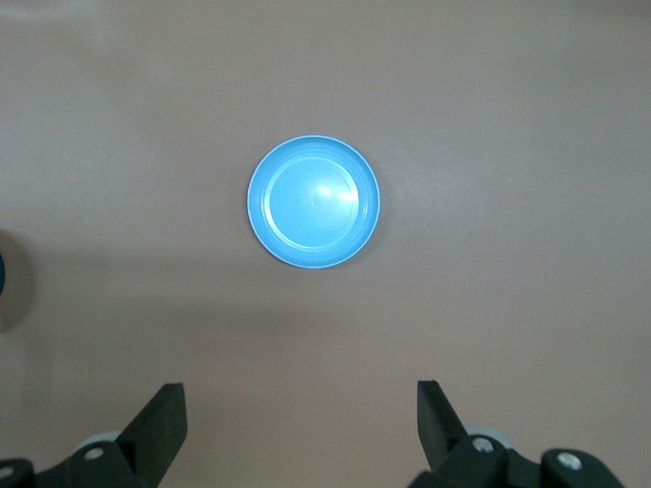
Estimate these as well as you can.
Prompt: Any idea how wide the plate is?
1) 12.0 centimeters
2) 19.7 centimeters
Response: 2) 19.7 centimeters

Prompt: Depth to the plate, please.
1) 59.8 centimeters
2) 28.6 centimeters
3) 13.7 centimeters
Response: 1) 59.8 centimeters

